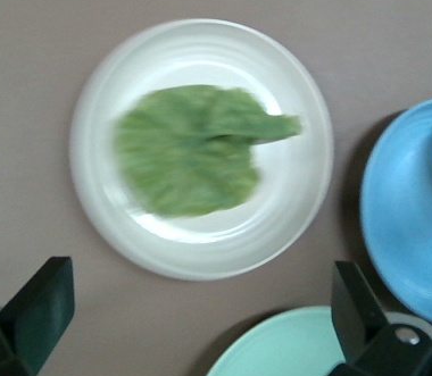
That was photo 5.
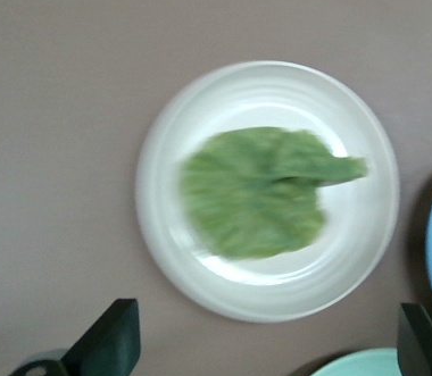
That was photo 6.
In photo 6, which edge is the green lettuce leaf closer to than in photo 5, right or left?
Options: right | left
right
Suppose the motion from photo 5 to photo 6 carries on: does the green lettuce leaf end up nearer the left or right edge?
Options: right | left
right
